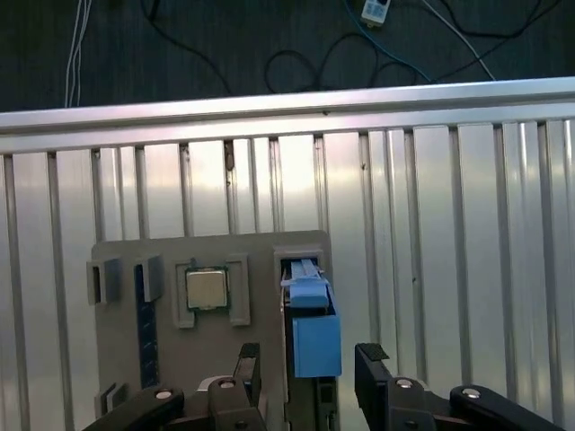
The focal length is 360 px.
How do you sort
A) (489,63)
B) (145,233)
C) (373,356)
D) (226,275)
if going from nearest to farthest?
(373,356)
(226,275)
(145,233)
(489,63)

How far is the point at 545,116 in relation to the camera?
1.022 ft

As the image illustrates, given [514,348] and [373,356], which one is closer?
[373,356]

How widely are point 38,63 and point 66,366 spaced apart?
1.235m

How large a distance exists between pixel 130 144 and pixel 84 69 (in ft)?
3.533

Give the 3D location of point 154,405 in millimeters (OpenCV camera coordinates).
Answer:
(-38, 53, 101)

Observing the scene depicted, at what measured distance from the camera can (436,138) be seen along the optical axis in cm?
31.5

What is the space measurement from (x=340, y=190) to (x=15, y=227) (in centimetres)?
29.6

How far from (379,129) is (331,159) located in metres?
0.050

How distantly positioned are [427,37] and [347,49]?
26.5 cm

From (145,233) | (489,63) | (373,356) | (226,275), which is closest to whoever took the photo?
(373,356)

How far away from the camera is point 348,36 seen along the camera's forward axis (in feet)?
3.765

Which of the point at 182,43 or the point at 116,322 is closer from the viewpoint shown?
the point at 116,322

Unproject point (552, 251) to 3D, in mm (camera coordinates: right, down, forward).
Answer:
(238, 28, 314)

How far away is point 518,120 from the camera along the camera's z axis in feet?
1.025

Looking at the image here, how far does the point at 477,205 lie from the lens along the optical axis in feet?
1.031

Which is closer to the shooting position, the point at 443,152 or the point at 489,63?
the point at 443,152

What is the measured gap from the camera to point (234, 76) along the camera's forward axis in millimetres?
1149

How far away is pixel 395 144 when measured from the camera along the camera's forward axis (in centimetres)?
31.6

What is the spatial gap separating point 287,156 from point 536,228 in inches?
9.09

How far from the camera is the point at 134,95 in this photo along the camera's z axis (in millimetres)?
1153

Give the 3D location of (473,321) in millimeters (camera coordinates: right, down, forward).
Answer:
(166, 89, 314)

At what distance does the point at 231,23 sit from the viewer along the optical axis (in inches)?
45.26
